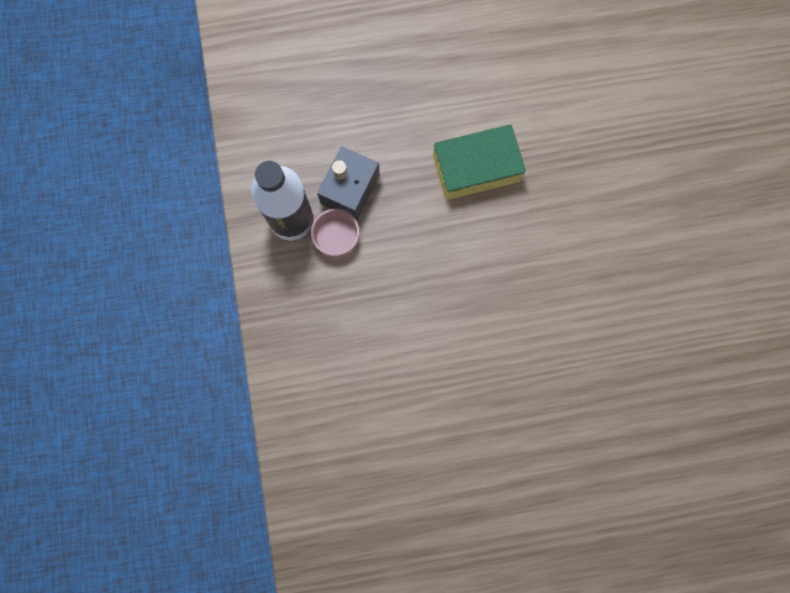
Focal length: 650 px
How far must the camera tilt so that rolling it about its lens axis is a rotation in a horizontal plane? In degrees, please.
11
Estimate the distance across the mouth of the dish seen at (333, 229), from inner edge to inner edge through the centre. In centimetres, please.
5
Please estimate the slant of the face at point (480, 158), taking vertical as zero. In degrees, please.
90
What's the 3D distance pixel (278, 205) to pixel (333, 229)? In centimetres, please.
13
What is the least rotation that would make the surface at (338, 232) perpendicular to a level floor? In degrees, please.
90
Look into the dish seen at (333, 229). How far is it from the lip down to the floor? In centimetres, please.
2
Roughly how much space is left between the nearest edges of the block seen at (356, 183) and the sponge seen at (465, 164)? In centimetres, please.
7
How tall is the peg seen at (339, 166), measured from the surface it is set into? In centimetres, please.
2
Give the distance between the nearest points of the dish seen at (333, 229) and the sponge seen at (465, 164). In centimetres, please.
12
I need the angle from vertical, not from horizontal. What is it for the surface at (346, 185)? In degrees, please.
89
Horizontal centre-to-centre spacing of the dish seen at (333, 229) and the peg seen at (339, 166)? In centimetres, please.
7
